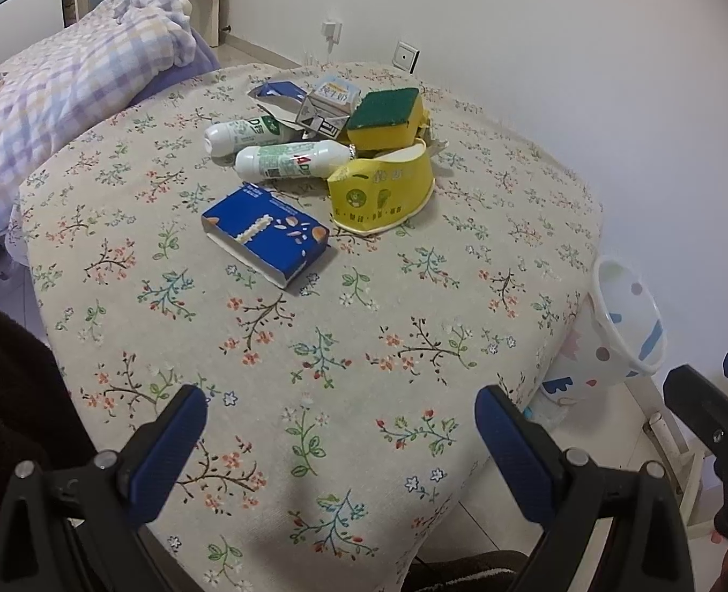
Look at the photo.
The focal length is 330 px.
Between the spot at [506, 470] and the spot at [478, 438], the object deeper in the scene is the spot at [478, 438].
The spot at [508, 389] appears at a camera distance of 23.2cm.
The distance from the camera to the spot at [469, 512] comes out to 44.7cm.
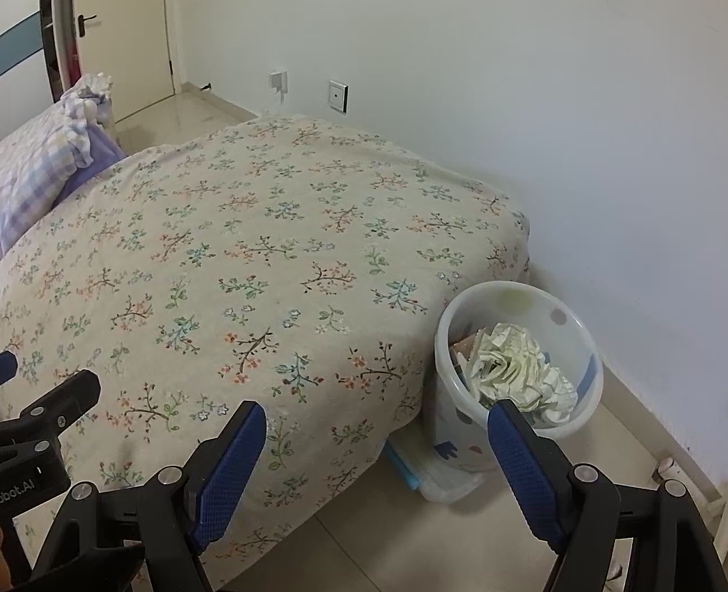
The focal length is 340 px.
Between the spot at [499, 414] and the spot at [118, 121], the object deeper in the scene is the spot at [118, 121].
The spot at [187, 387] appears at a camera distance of 25.3cm.
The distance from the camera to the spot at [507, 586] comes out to 36.1cm.
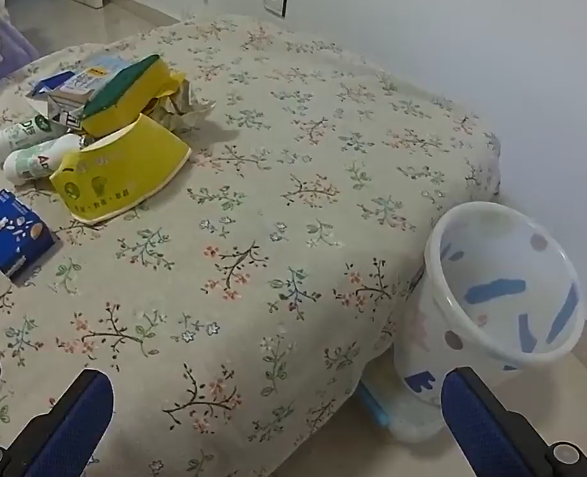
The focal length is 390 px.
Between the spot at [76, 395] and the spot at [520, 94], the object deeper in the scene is the spot at [520, 94].
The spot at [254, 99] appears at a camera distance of 47.3cm.
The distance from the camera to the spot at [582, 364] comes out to 60.2cm.
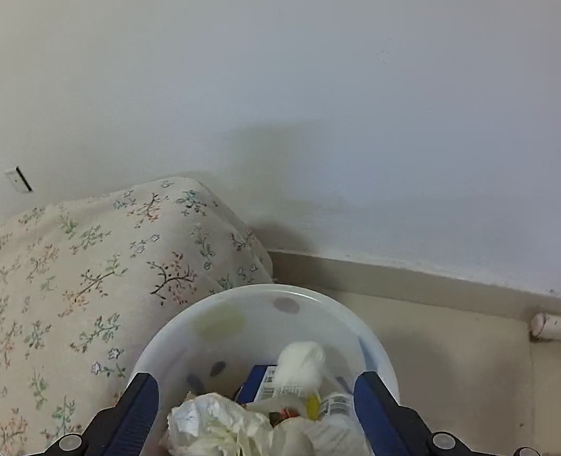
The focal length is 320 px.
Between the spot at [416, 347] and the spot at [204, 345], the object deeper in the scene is the spot at [416, 347].
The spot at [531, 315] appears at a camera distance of 46.0cm.
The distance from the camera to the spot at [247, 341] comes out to 27.4cm.
